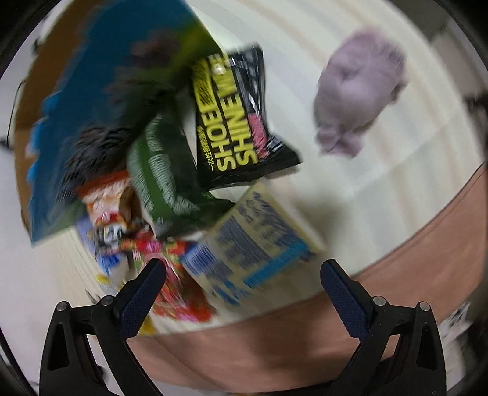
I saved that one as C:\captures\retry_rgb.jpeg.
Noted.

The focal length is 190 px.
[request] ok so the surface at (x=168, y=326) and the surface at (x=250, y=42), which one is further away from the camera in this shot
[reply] the surface at (x=168, y=326)
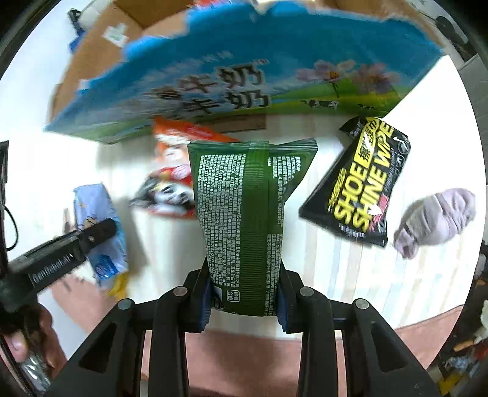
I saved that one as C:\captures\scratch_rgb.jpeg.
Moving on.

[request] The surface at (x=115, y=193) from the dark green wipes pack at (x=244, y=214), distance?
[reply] approx. 16.9 centimeters
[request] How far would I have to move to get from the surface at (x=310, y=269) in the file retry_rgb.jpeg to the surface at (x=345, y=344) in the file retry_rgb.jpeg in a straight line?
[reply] approx. 16.3 centimeters
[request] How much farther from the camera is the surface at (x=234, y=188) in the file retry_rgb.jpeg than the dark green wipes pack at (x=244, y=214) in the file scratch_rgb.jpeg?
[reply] 10.1 centimeters
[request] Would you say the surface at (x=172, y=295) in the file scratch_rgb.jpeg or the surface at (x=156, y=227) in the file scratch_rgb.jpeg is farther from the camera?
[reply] the surface at (x=156, y=227) in the file scratch_rgb.jpeg
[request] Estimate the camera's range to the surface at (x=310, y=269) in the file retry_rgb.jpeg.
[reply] approx. 17.8 centimeters
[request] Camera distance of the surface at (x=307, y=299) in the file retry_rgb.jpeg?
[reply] approx. 18.6 centimeters
